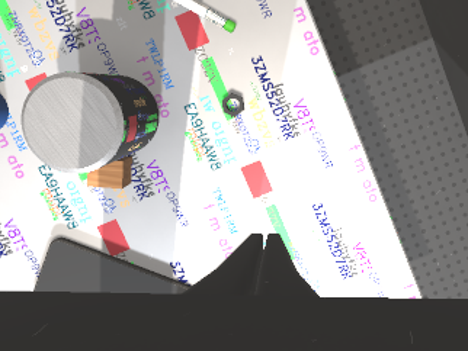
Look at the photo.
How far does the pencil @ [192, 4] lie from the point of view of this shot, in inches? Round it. approx. 17 in
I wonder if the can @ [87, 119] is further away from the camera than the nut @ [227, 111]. no
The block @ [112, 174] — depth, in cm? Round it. approx. 45 cm
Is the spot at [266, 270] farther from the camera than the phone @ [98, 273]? no
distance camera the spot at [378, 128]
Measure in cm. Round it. approx. 108 cm
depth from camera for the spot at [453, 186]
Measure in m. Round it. approx. 1.09 m
